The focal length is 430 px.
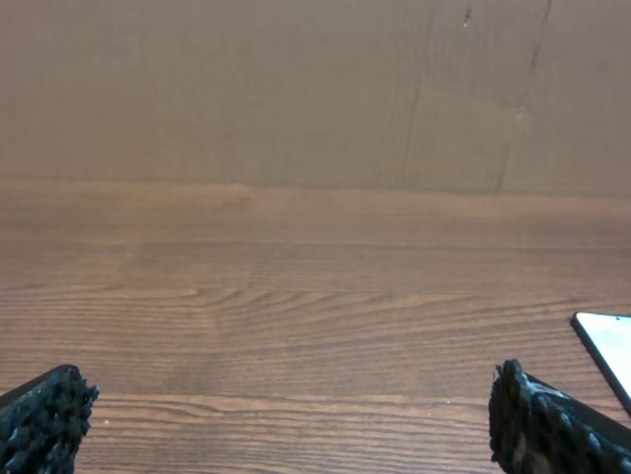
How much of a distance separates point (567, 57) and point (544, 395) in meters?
0.620

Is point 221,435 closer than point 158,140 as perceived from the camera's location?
Yes

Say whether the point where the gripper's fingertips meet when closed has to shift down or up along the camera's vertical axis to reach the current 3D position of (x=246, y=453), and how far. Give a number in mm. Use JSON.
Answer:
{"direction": "down", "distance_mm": 99}

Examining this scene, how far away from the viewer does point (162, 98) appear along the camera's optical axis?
56.4 cm

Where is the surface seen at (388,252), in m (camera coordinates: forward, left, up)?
(0.478, -0.080, -0.017)

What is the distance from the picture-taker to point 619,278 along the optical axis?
46.1cm

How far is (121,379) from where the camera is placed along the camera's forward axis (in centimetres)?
30.1

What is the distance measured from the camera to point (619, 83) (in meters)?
0.585

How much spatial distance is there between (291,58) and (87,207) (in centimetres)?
32.3

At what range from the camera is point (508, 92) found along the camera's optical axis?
58.4 centimetres

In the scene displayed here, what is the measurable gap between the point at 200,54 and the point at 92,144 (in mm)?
202

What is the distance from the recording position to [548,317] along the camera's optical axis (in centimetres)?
39.6

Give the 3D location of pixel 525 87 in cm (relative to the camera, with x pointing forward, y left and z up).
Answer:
(58.1, -27.9, 19.9)

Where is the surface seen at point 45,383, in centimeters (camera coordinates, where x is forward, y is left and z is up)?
(7.9, 5.2, -2.8)

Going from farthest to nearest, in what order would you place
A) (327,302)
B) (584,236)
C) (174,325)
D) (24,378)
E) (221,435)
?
1. (584,236)
2. (327,302)
3. (174,325)
4. (24,378)
5. (221,435)

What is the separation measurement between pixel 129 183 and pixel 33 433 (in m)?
0.580

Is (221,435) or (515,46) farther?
(515,46)

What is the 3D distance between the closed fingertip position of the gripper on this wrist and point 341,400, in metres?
0.220

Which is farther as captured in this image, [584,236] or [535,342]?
[584,236]

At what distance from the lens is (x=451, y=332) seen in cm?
36.9

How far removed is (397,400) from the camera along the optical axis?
0.993 ft

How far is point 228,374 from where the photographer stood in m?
0.313

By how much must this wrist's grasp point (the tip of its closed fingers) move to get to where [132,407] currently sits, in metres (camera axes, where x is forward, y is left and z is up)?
(0.187, 0.119, -0.081)

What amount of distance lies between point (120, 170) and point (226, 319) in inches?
14.19

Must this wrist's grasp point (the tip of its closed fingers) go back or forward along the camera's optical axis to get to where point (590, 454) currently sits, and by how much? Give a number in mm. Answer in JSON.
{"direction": "back", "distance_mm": 27}

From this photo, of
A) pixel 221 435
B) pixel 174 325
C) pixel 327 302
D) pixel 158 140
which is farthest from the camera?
pixel 158 140

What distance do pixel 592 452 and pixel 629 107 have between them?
0.691 m
